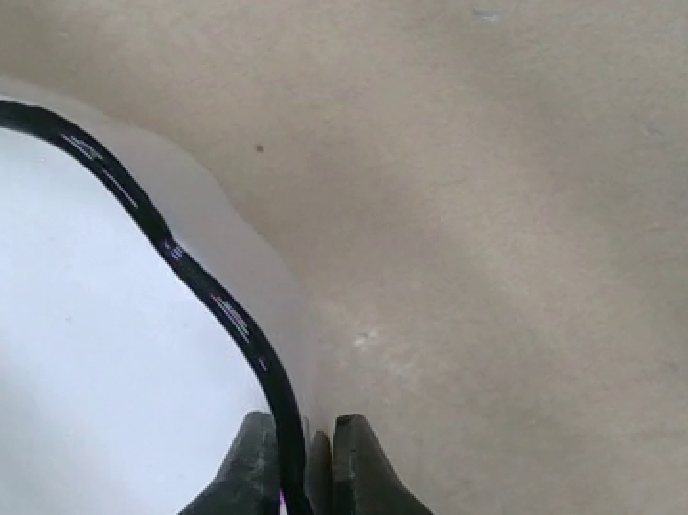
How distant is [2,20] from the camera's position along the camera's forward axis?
10.06 inches

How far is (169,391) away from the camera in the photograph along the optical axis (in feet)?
0.502

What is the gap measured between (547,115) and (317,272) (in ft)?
0.269

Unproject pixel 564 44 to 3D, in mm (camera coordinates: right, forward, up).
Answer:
(59, 231, 56)

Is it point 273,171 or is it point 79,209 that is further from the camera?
point 273,171

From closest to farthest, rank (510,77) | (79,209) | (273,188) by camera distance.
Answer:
(79,209) → (510,77) → (273,188)

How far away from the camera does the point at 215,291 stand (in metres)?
0.108

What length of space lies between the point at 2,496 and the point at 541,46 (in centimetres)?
17.7

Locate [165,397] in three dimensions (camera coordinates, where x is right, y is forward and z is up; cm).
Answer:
(-3.4, 15.4, -2.6)

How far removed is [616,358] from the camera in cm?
25.4

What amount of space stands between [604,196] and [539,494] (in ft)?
0.332

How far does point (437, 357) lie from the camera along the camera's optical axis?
0.264 metres

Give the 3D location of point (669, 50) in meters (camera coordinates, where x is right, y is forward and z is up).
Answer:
(0.086, 0.228, 0.054)

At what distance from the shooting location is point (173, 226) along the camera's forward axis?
11.6 cm

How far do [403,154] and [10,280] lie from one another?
0.415 feet

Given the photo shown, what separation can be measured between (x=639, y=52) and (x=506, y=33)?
35 millimetres

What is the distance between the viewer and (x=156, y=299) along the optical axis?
0.148 metres

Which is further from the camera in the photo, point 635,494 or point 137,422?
point 635,494

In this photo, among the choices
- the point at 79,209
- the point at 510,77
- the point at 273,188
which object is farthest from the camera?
the point at 273,188

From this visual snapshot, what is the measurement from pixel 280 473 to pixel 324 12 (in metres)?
0.162

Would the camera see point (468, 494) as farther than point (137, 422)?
Yes

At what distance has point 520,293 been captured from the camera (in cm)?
25.3

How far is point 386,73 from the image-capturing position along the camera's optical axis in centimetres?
24.1
